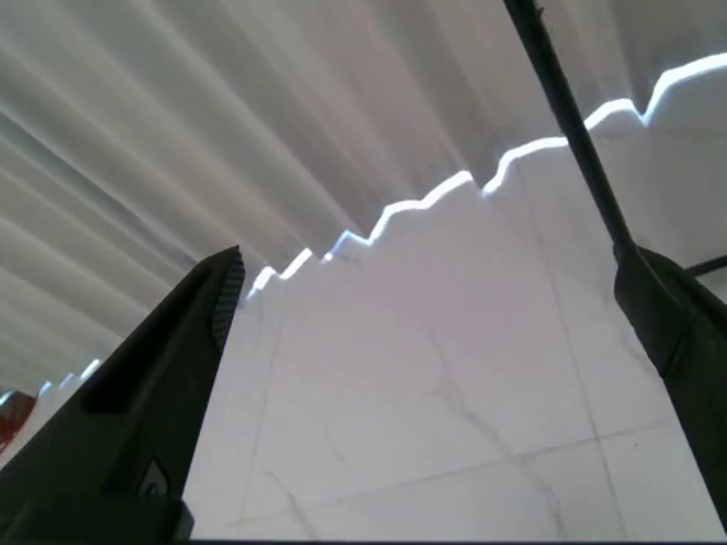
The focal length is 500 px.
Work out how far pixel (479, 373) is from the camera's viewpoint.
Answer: approximately 98cm
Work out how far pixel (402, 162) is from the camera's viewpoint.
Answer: approximately 136cm
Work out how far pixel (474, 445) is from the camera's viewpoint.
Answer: approximately 90cm
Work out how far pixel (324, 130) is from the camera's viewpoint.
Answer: approximately 130cm
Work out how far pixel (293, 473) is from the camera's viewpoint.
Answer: approximately 112cm
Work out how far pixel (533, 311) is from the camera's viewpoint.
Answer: approximately 99cm
